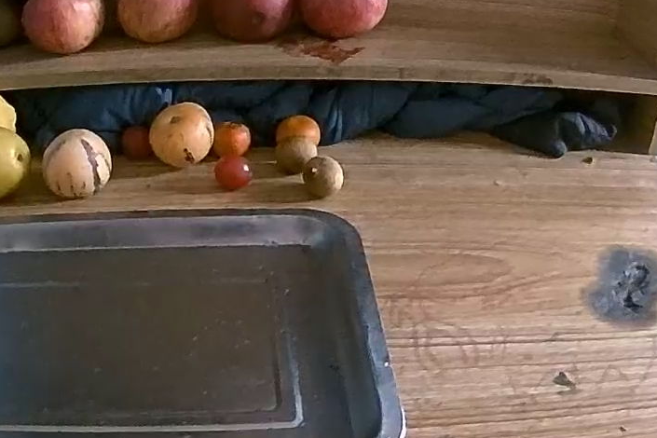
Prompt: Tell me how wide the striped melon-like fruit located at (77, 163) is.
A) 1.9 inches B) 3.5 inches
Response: A

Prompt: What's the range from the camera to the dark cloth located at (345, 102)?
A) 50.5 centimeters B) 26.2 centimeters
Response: A

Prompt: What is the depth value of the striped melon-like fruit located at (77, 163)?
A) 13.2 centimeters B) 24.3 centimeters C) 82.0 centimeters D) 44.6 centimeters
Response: D

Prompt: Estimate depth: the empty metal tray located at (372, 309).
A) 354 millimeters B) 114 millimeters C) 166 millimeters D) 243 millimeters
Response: A

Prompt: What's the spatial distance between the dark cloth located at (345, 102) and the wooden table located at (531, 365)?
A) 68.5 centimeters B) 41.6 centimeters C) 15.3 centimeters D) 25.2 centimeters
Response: D

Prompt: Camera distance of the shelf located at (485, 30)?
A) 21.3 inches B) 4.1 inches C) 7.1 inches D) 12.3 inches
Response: A

